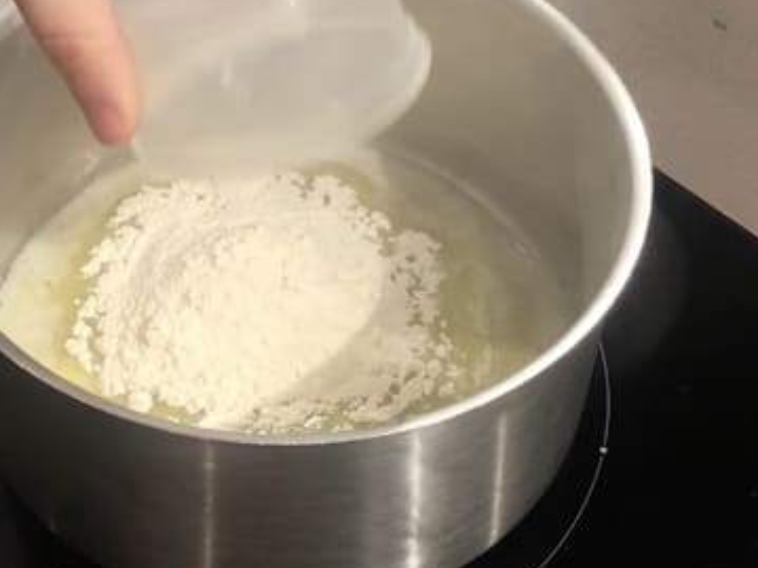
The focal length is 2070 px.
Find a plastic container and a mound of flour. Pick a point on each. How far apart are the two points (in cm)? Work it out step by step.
Plastic container: at (269, 45), depth ≈ 48.2 cm
Mound of flour: at (264, 309), depth ≈ 51.3 cm
Difference across the image ≈ 6.3 cm
Depth difference = 51.3 − 48.2 = 3.1 cm
Straight-line distance = √(difference across the image² + depth difference²) = √(6.3² + 3.1²) = 7.0 cm
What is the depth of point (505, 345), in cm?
54.0
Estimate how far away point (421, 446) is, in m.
0.423
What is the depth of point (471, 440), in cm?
43.3
